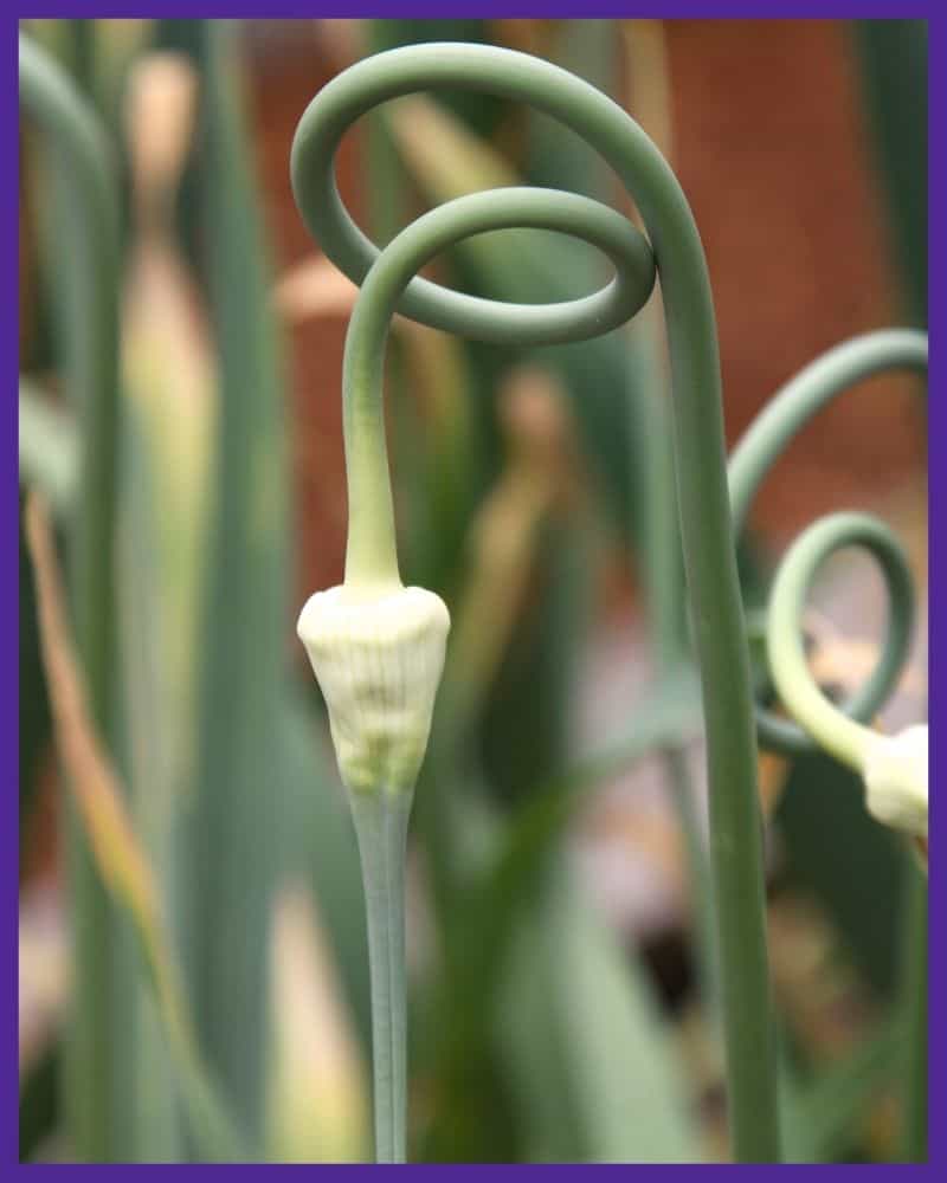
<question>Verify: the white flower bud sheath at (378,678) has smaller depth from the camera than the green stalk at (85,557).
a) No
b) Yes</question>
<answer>b) Yes</answer>
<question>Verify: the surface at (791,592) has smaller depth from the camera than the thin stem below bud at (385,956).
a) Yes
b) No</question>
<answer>b) No</answer>
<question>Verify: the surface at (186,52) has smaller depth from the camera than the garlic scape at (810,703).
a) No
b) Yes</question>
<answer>a) No</answer>
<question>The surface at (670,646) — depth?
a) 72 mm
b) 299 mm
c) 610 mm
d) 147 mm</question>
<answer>c) 610 mm</answer>
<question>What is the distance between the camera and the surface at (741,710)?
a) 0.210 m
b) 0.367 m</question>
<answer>b) 0.367 m</answer>
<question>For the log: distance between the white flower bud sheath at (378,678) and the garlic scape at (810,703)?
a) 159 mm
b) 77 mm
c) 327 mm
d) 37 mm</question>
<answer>b) 77 mm</answer>
